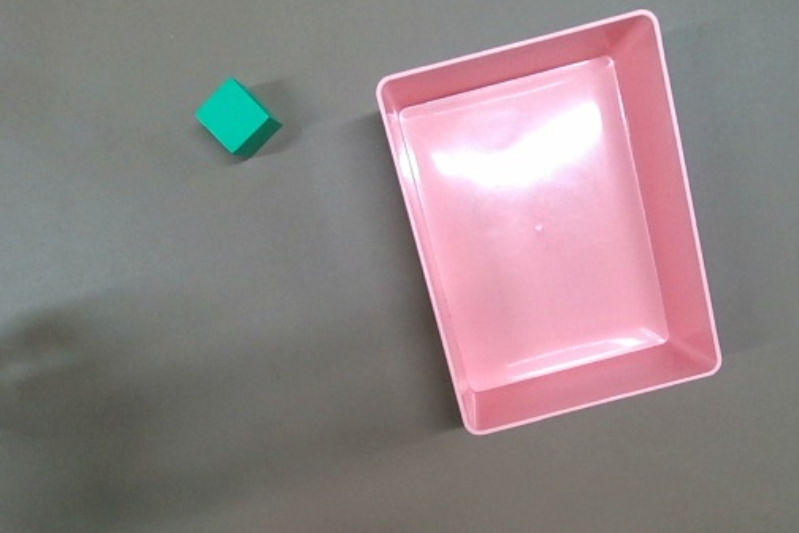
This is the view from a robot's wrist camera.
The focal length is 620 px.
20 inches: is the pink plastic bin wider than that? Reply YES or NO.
NO
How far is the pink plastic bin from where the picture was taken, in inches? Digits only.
24.0
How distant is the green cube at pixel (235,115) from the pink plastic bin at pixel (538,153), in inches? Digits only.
11.3
